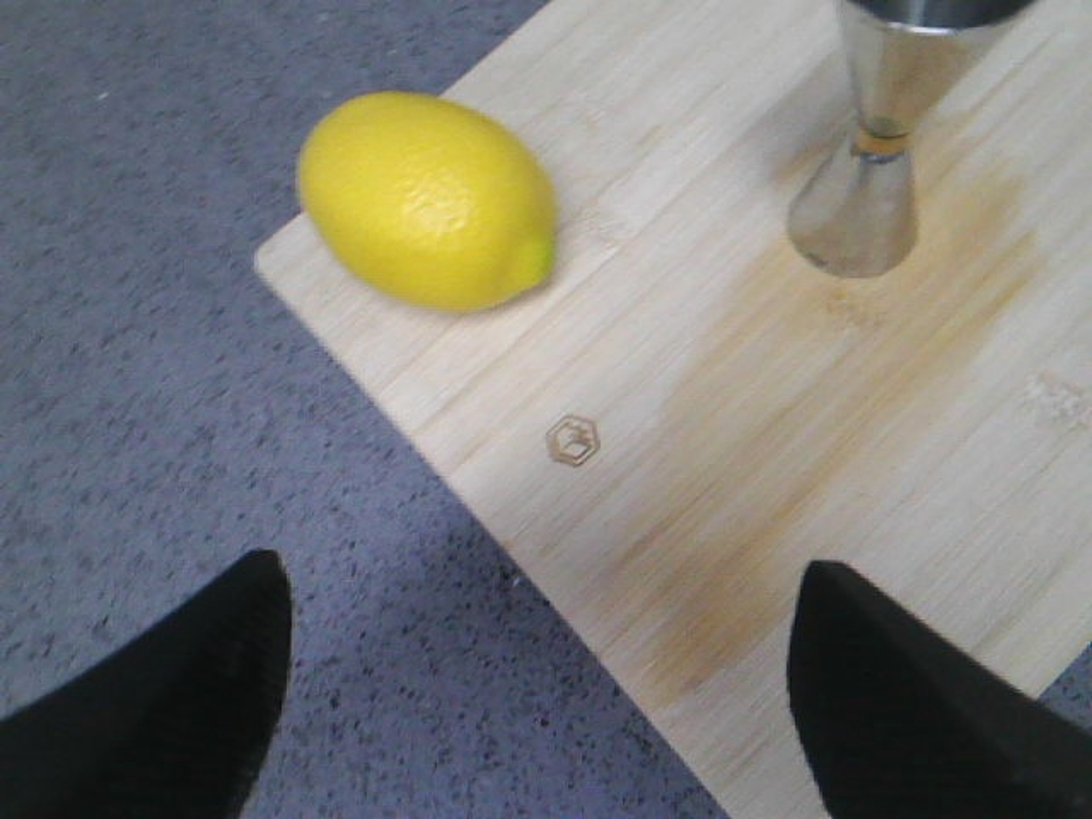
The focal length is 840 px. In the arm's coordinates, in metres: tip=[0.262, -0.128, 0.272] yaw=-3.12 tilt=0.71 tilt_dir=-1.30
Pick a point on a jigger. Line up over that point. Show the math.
Jigger: at (908, 46)
Where the gripper would land: (626, 640)
Offset right in the picture: about 0.068 m
Offset up in the picture: about 0.116 m
Picture right, in the arm's axes = (cos(yaw), sin(yaw)) = (cos(-3.12), sin(-3.12)) = (-1.000, -0.022)
Picture up, in the arm's axes = (-sin(yaw), cos(yaw)) = (0.022, -1.000)
Move = offset right * picture right + offset up * picture up = 0.068 * (-1.000, -0.022) + 0.116 * (0.022, -1.000) = (-0.065, -0.117) m
Target = tip + move = (0.262, -0.128) + (-0.065, -0.117) = (0.197, -0.245) m
Distance to move = sqrt((-0.065)^2 + (-0.117)^2) = 0.134 m
Lined up already (within 0.02 m)? 0.134 >= 0.02, so no
